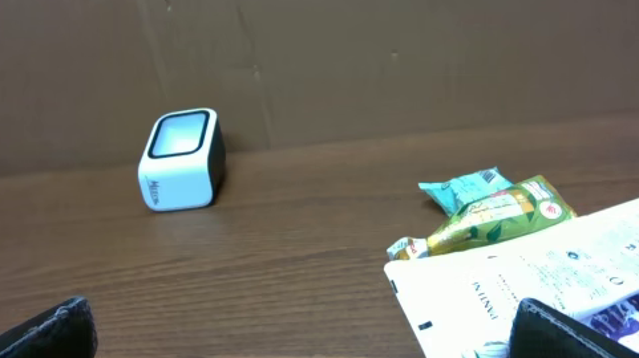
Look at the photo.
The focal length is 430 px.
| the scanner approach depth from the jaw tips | 15.4 inches |
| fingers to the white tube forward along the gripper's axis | 4.7 inches |
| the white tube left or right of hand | right |
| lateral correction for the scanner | 5.6 inches left |
